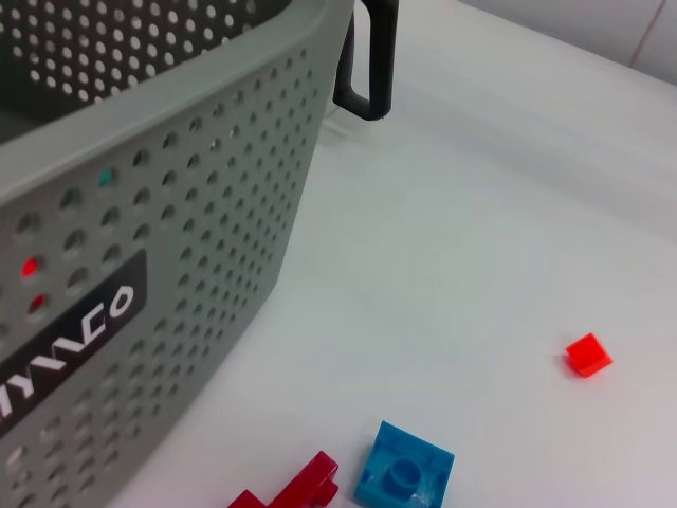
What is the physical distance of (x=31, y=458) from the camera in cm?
15.0

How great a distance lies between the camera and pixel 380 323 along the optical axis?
0.321 meters

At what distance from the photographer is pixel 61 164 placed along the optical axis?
103mm

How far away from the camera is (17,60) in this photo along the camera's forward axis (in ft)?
1.138

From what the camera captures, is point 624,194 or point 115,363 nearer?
point 115,363

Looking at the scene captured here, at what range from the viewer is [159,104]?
0.406 ft

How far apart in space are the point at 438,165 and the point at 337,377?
0.702ft

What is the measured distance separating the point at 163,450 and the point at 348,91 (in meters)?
0.279

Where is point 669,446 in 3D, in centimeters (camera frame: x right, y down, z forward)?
(15.8, 8.8, 30.4)

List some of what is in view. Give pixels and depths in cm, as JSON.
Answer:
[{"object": "blue block", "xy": [404, 470], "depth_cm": 25.0}, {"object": "bin wall", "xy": [159, 212], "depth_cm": 15.4}, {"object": "dark red block", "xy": [302, 488], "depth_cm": 22.9}]

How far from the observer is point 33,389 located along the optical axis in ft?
0.454

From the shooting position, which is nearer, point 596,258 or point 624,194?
point 596,258

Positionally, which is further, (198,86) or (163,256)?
(163,256)

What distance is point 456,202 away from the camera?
422mm

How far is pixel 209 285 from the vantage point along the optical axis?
0.680 ft

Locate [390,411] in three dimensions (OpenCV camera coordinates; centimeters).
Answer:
(2.6, 6.7, 28.2)

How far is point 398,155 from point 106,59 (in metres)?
0.204

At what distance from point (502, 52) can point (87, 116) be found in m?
0.606
